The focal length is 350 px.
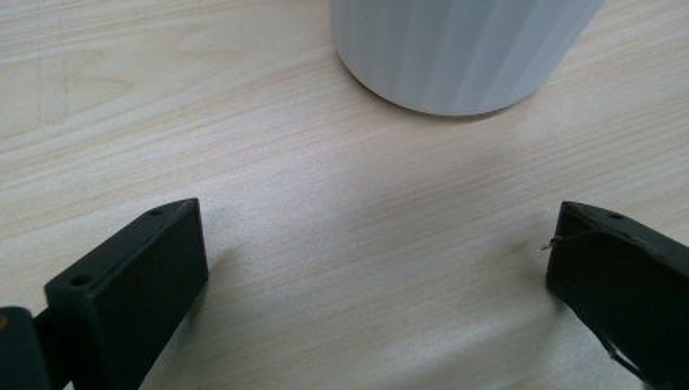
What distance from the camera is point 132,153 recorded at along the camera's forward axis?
113mm

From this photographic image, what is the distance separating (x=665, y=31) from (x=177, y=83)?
0.618 feet

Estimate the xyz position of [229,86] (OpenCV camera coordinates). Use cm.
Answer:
(-4.1, -3.9, 12.5)

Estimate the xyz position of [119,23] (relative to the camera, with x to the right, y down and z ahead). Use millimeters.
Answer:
(-92, -70, 142)

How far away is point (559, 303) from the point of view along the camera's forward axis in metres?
0.09

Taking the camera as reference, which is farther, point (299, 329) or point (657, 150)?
point (657, 150)

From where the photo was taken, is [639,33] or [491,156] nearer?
[491,156]

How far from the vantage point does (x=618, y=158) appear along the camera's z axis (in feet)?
0.36

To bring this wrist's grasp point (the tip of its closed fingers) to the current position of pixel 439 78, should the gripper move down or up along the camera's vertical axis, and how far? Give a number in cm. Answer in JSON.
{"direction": "up", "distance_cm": 4.1}

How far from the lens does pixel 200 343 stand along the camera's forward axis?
0.286 feet

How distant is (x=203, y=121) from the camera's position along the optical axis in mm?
119

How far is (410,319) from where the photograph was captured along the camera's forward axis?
0.09 m

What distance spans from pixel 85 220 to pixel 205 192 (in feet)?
0.11

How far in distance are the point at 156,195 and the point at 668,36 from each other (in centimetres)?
19.6

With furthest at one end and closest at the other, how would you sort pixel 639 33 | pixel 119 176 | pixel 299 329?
pixel 639 33, pixel 119 176, pixel 299 329

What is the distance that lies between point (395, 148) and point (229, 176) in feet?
0.17

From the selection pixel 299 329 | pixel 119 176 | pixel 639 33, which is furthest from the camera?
pixel 639 33

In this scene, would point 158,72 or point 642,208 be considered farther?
point 158,72

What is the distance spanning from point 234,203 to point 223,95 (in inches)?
1.72

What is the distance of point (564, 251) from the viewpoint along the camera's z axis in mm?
80

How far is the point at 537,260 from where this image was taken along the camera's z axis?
0.10 meters

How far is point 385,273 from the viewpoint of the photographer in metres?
0.10

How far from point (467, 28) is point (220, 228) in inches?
3.32

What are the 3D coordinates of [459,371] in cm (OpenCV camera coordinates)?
(2.7, 4.2, 8.4)

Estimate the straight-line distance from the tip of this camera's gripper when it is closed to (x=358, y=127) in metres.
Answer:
0.03

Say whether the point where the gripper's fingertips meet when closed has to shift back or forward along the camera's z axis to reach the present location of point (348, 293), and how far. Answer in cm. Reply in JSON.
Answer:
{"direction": "back", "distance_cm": 2.1}

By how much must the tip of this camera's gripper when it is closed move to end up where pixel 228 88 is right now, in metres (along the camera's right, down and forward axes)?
(-0.051, -0.045, 0.012)
